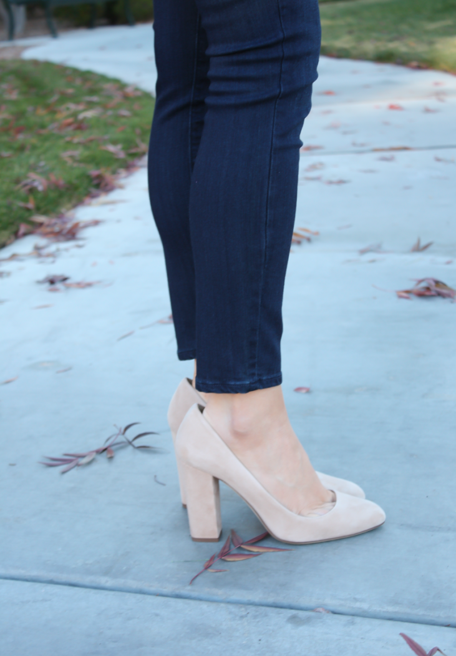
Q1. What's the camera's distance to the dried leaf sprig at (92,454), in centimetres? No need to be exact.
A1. Its depth is about 104cm.

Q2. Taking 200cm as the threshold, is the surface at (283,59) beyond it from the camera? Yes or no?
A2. no

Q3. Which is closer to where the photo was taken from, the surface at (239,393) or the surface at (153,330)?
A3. Looks like the surface at (239,393).

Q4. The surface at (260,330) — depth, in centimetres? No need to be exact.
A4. Maybe 85cm.

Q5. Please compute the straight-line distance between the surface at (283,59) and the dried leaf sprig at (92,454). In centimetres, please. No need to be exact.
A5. Around 49cm, point to point.

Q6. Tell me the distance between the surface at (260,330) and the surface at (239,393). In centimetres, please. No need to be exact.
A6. Estimated: 6cm.

